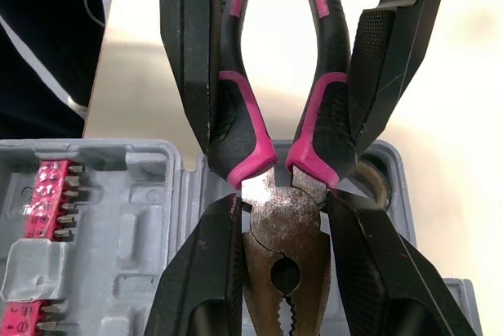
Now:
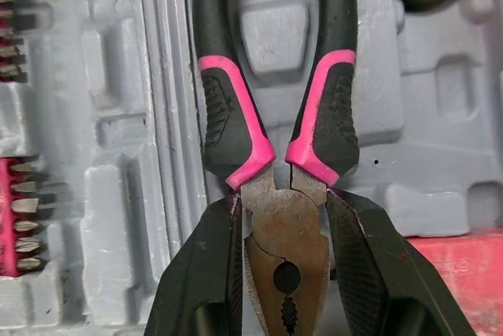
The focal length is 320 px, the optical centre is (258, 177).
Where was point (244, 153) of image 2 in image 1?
moved
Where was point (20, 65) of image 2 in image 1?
[71, 229]
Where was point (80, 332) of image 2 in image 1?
out of view
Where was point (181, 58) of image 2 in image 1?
hidden
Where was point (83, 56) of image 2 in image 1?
[118, 228]
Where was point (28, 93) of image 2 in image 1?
[71, 250]
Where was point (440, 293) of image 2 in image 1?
on the gripper
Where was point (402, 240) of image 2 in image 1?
on the gripper
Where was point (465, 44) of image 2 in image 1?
hidden
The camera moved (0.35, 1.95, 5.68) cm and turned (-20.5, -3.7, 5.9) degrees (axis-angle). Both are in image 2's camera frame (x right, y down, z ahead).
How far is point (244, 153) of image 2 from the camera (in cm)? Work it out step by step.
Match in image 1: it moved, so can't triangulate
Depth by eye ~ 9.6 cm
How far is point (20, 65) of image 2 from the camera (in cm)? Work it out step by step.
Match in image 1: (71, 229)
Lens distortion: small
With the camera's turn undone = (71, 229) rotated by (20.5, 3.7, -5.9) degrees = (99, 131)
Shift in x = 99 - 20 = 79 px
Pixels from centre = 99 - 258 = -159 px
Depth = (focal length * move right - pixels from centre * move ahead) / shift = (320 * 0.35 - (-159) * 5.68) / 79 = (112 - (-903.12)) / 79 = 1015.12 / 79 = 12.8 cm
